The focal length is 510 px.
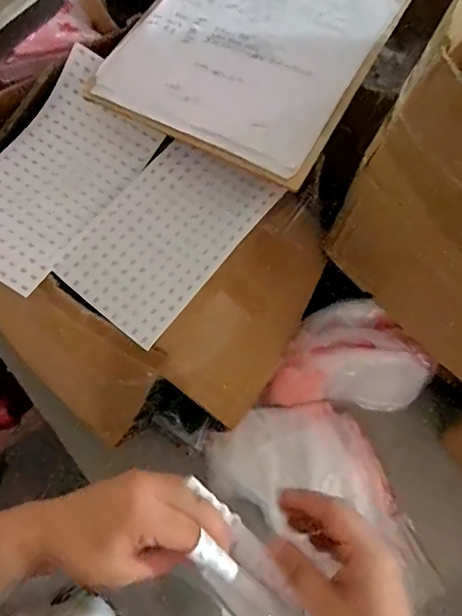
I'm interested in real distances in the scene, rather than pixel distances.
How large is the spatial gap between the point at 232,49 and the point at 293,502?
41.4 cm

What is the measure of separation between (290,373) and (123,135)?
0.998ft

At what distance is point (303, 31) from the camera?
0.51m

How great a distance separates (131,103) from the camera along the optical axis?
46.4 cm

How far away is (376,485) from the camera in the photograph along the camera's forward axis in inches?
22.95

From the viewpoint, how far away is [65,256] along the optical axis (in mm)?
448

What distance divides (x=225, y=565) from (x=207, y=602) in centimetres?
14.5

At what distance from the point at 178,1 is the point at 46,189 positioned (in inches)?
9.26

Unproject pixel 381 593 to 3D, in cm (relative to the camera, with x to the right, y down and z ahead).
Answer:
(9.5, 18.0, 33.5)

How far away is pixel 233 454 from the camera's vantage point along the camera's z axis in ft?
1.89

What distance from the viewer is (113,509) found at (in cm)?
33.8

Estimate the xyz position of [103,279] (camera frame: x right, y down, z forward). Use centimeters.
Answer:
(-11.4, -2.6, 44.6)

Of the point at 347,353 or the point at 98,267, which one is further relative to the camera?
the point at 347,353

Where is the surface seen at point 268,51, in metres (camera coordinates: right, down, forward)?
(0.037, -0.253, 0.495)

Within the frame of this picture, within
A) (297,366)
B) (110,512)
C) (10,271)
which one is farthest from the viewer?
(297,366)

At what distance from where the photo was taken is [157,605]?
1.354 ft

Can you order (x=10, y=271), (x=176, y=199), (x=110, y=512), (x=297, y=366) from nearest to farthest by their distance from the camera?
1. (x=110, y=512)
2. (x=10, y=271)
3. (x=176, y=199)
4. (x=297, y=366)

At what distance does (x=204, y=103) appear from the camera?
18.83 inches

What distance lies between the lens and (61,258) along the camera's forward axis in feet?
1.47

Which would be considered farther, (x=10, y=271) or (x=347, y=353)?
(x=347, y=353)

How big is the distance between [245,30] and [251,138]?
0.12 meters

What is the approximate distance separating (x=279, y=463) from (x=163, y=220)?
0.30 meters

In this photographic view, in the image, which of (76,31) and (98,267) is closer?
(98,267)
